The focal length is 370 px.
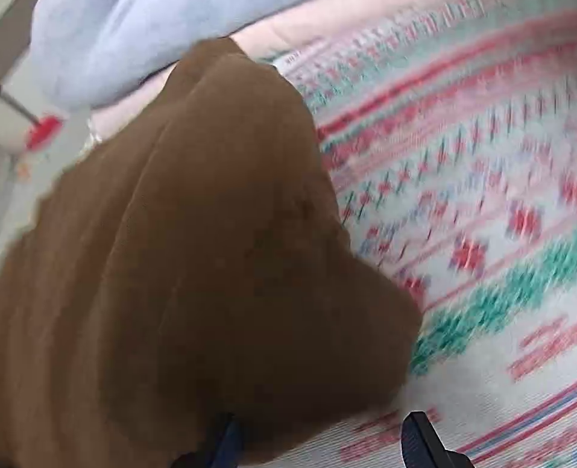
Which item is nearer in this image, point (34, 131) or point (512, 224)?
point (512, 224)

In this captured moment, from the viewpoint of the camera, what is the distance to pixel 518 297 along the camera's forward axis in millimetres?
101

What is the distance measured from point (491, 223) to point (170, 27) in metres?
0.326

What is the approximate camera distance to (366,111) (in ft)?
0.623

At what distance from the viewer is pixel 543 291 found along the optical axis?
97 mm

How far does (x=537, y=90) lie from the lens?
0.459 feet

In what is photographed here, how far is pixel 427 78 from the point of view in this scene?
18.1 centimetres

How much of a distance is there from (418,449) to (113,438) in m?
0.121

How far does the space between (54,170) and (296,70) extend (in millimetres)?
708

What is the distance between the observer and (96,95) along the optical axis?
1.205 ft

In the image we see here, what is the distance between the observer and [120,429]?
123 millimetres

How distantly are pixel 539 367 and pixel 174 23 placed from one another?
37.0 centimetres

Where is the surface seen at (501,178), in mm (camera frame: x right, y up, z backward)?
(81, 26, -126)

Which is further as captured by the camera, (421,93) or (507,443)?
(421,93)

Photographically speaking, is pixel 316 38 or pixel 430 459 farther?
pixel 316 38

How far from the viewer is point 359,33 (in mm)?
252

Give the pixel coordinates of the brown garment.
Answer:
(200, 276)

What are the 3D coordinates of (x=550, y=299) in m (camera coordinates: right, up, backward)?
(0.082, -0.016, -0.094)
